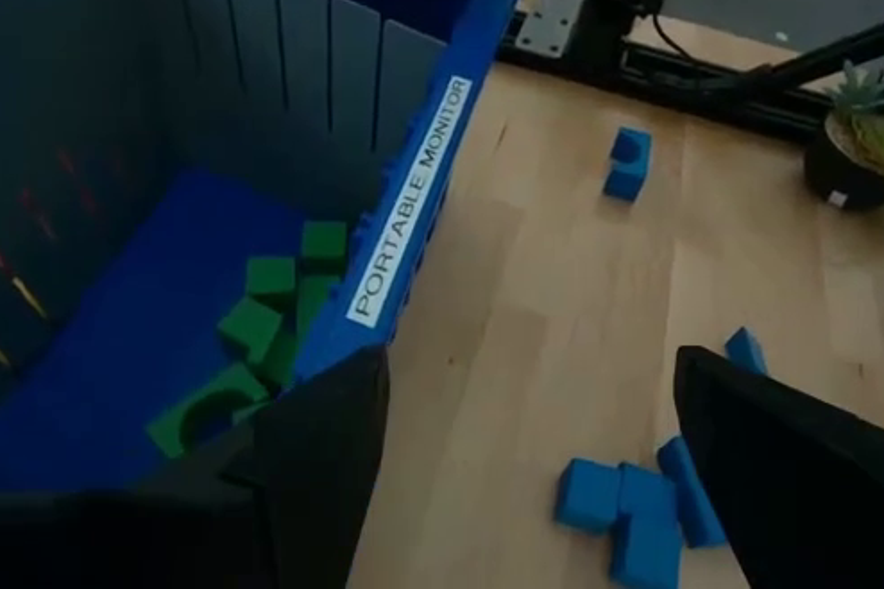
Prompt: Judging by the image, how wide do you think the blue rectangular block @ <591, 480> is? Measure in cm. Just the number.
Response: 3.3

